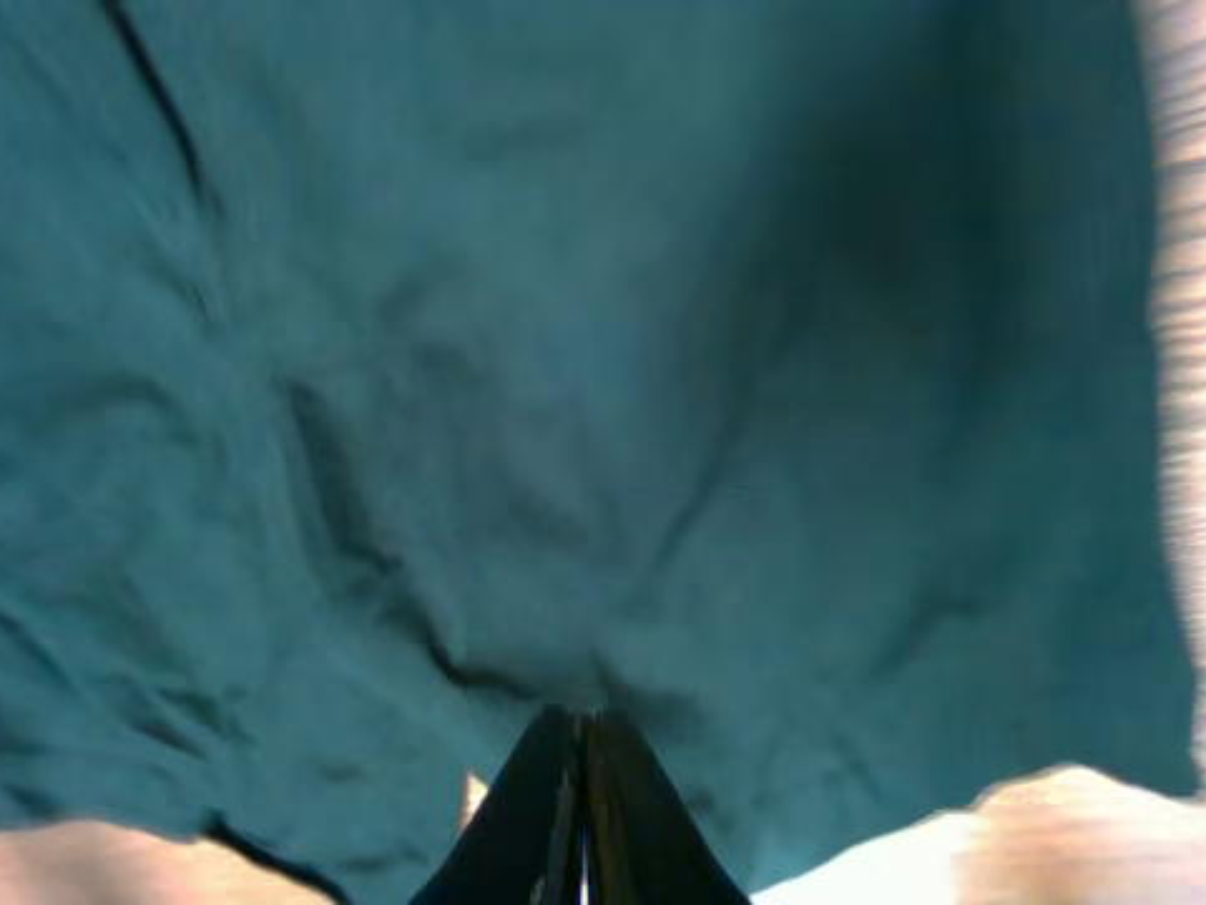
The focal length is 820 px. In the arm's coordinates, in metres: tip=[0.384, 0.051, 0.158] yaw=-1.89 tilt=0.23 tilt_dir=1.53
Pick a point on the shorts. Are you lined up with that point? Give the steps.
Shorts: pixel (536, 328)
Spot straight below the gripper: (708, 303)
Error right in the image ≈ -0.053 m
Error up in the image ≈ -0.012 m
Image right, in the arm's axes = (cos(yaw), sin(yaw)) = (cos(-1.89), sin(-1.89)) = (-0.314, -0.949)
Image up, in the arm's axes = (-sin(yaw), cos(yaw)) = (0.949, -0.314)
Move = error right × image right + error up × image up = -0.053 × (-0.314, -0.949) + (-0.012) × (0.949, -0.314) = (0.005, 0.054) m
Goal = tip + move = (0.384, 0.051) + (0.005, 0.054) = (0.389, 0.105) m
Length of the move = √(0.005² + 0.054²) = 0.054 m
Lined up (within 0.02 m)? 0.054 ≥ 0.02, so no
